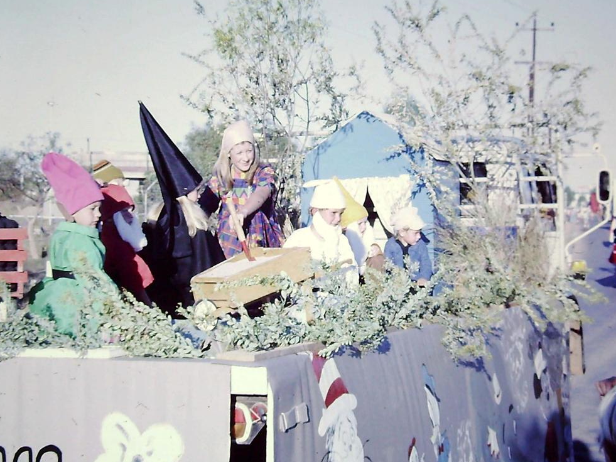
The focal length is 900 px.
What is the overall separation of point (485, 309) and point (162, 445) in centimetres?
262

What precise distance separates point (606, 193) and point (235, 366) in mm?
14795

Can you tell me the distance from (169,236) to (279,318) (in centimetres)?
376

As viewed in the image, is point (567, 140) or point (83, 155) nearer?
point (567, 140)

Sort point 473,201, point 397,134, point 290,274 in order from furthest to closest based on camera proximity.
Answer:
1. point 397,134
2. point 473,201
3. point 290,274

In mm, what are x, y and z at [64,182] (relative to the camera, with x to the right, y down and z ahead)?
(-1162, -230, 4309)

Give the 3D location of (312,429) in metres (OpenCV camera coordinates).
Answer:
(0.02, 0.72, 3.29)

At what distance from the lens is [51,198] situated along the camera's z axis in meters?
6.53

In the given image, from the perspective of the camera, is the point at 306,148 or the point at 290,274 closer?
the point at 290,274

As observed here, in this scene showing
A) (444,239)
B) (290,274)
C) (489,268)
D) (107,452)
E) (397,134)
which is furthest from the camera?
(397,134)

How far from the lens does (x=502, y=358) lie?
5392mm

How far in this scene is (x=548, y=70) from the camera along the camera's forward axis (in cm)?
1561

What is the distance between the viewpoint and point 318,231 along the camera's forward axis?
6.55 m

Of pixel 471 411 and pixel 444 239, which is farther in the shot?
pixel 444 239

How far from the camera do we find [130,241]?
5952mm

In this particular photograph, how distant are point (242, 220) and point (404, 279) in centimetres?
233

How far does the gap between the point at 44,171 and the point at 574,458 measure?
494cm

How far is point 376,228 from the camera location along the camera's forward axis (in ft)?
49.3

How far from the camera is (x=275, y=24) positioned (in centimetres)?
1298

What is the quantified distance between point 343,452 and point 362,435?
19 cm

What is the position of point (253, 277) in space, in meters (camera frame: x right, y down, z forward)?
(-0.24, 0.21, 3.97)

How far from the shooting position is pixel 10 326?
3.42 metres

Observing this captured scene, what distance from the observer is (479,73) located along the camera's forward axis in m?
14.9
